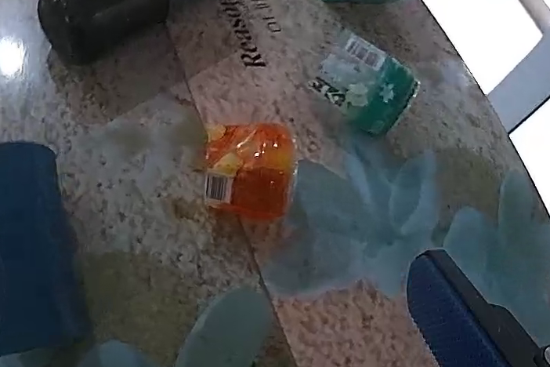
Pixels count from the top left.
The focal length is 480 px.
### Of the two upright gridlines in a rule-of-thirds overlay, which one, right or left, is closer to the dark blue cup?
left

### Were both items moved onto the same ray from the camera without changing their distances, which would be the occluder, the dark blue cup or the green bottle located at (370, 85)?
the dark blue cup

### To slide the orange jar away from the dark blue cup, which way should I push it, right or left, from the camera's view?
right

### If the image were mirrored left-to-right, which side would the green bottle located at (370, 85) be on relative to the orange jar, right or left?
left

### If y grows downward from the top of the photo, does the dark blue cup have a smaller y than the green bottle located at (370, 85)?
no

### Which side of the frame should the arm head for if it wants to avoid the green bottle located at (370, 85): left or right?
left

